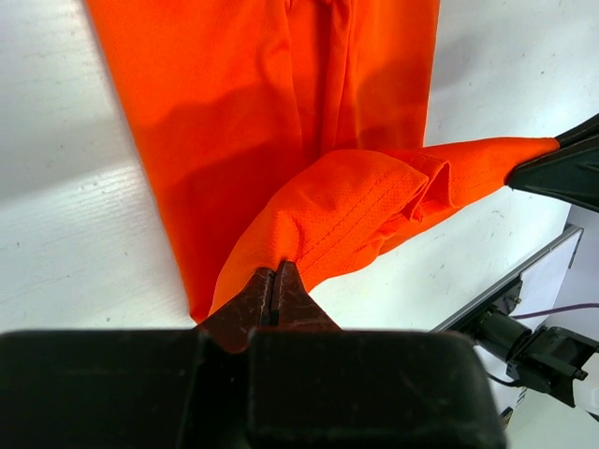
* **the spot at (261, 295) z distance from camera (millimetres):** 104
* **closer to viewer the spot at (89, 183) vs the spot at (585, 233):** spot at (89, 183)
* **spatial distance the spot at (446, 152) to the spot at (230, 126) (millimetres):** 125
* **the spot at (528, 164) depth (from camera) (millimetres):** 214
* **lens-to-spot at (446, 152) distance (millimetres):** 207
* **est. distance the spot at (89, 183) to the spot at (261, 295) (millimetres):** 138
